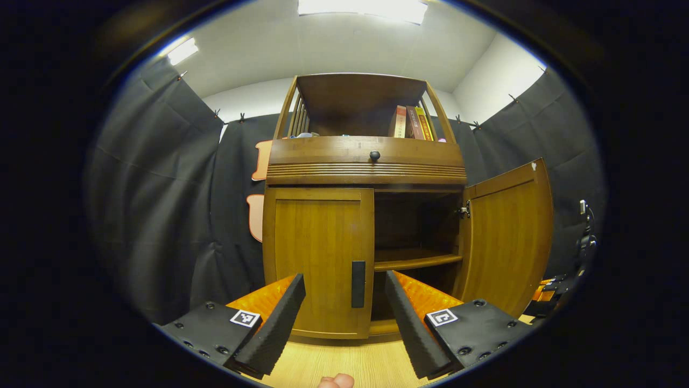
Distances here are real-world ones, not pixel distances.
[INFO] straight-line distance the spot at pixel <464, 126> to the spot at pixel <444, 177>: 1144 mm
[INFO] straight-line distance the spot at pixel <469, 136> to the spot at pixel <352, 196>: 1306 mm
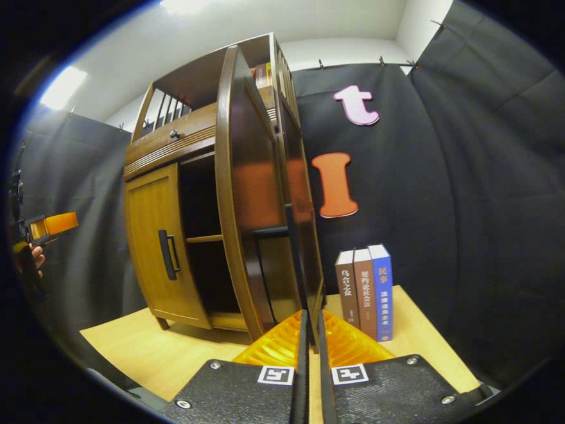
[INFO] straight-line distance the spot at pixel <408, 191> to the spot at pixel <156, 238>: 972 mm
[INFO] straight-line distance the spot at pixel <147, 268> to the spot at pixel <178, 248>: 192 mm
